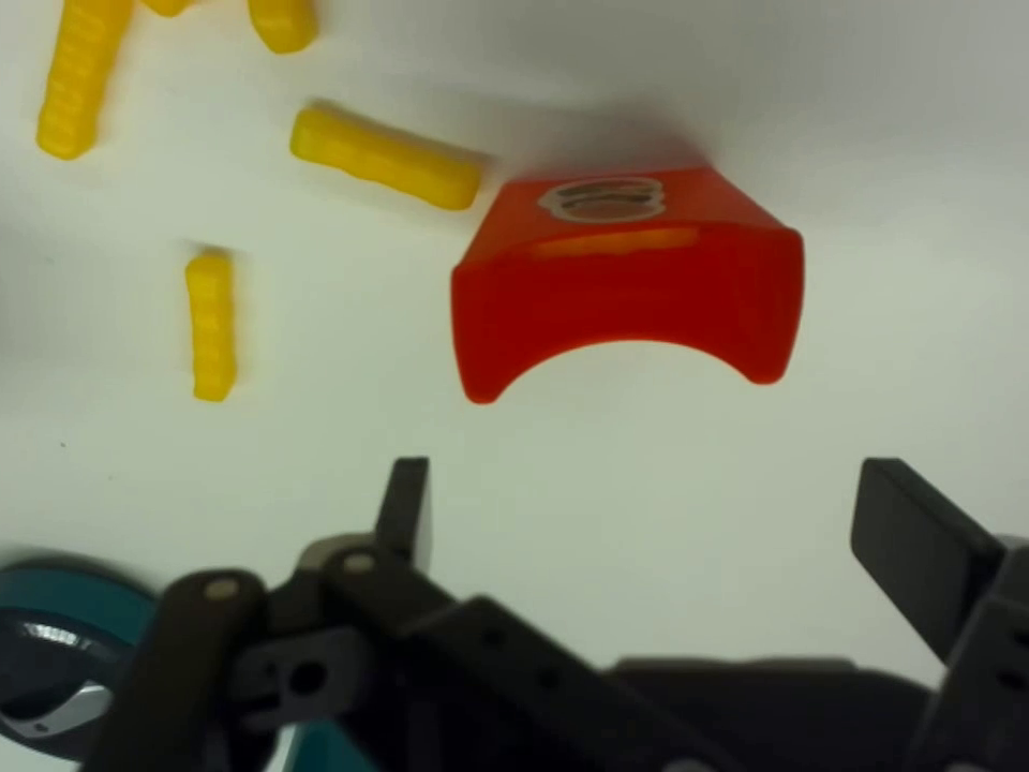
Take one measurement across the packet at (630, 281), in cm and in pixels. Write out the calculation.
True size: about 7.6 cm
Endpoints: (451, 294), (803, 270)
Size in the image = sqrt((803 - 451)^2 + (294 - 270)^2) = 353 px
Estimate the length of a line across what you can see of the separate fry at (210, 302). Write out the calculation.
True size: about 5.3 cm
Endpoints: (208, 248), (214, 401)
Size in the image = sqrt((214 - 208)^2 + (401 - 248)^2) = 153 px
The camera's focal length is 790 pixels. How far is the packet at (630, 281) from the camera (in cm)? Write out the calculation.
Depth = focal length * true size / size in the image = 790 * 7.6 / 353 = 17.0 cm
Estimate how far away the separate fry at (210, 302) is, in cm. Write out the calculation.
Depth = focal length * true size / size in the image = 790 * 5.3 / 153 = 27.4 cm
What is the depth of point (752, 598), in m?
0.325
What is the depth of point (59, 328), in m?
0.274
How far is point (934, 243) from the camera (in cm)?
23.1
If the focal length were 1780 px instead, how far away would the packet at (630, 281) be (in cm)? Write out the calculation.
Depth = focal length * true size / size in the image = 1780 * 7.6 / 353 = 38.3 cm
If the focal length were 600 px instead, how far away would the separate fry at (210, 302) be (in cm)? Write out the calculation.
Depth = focal length * true size / size in the image = 600 * 5.3 / 153 = 20.8 cm
